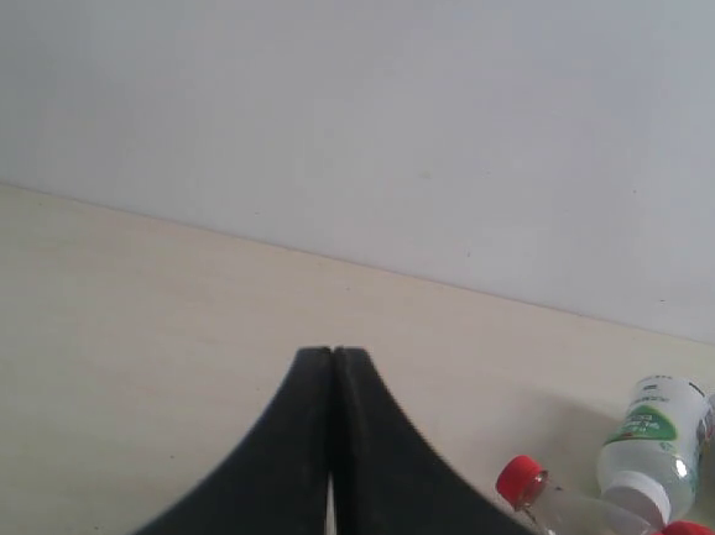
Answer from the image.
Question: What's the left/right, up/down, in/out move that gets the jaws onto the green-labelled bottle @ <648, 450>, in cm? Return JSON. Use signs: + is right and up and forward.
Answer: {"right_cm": 21.5, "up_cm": -21.7, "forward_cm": 24.0}

